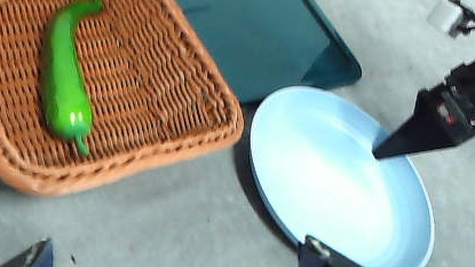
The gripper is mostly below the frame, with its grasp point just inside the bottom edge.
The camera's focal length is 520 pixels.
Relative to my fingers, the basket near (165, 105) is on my left.
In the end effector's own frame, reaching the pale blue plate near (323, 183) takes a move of 14 cm right, 13 cm down and 33 cm forward.
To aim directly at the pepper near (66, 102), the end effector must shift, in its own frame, down.
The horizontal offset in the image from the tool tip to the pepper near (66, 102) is 8 cm left.
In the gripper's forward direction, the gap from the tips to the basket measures 29 cm.
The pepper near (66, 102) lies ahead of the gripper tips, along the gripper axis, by 23 cm.
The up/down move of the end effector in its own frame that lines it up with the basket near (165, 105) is 4 cm down.
